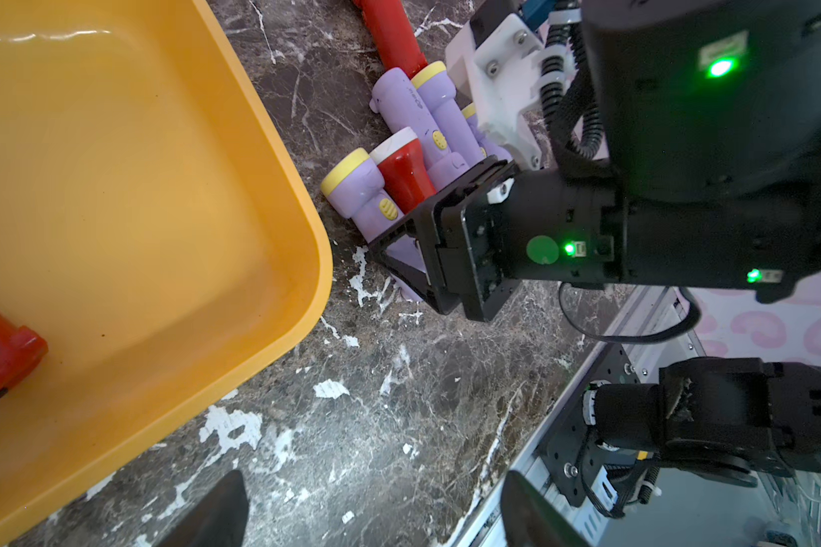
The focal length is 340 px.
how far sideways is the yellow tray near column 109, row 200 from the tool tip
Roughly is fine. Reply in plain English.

16 centimetres to the left to line up with the yellow tray.

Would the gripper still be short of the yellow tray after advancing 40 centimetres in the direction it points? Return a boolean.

False

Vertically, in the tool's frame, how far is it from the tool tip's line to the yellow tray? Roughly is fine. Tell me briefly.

Roughly 5 centimetres up.

